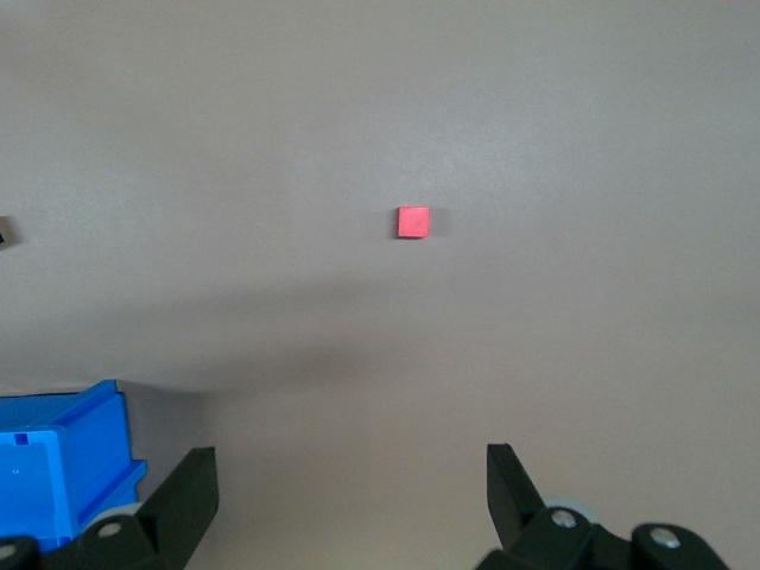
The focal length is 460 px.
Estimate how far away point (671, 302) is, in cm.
57.7
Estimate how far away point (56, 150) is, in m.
0.562
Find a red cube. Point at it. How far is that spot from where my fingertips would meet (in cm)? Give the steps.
Where the fingertips would meet: at (352, 454), depth ~ 16.4 cm
Red cube: at (412, 216), depth ~ 54.3 cm
Forward = object depth - fingertip depth = 54.3 - 16.4 = 37.9 cm
Right of the fingertips ~ 4.6 cm
Down from the fingertips ~ -14.2 cm
Straight-line distance = sqrt(forward**2 + right**2 + down**2) = sqrt(37.9**2 + 4.6**2 + (-14.2)**2) = 40.7 cm
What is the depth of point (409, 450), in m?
0.613
